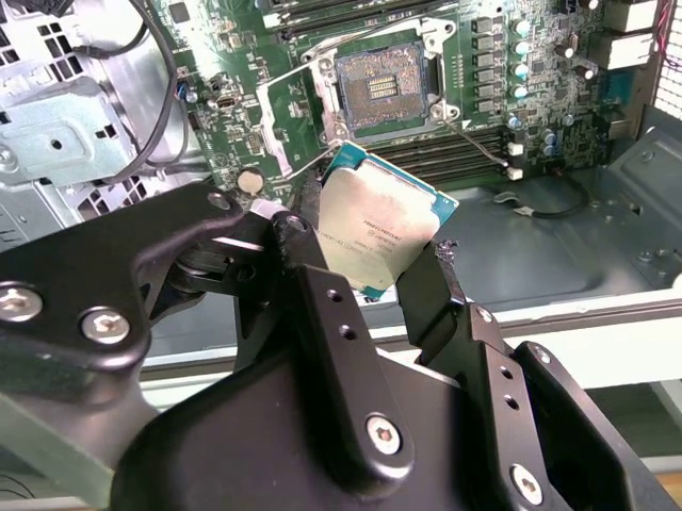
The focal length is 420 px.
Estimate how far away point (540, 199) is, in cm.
30.9
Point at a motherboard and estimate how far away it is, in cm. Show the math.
Pixel: (288, 79)
Endpoints: (184, 100), (628, 100)
Apparent size = 628 − 184 = 444 px
True size ≈ 30.7 cm
Distance = focal length × true size ÷ apparent size = 420 × 30.7 ÷ 444 = 29.0 cm
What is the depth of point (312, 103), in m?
0.302
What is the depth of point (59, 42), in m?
0.277
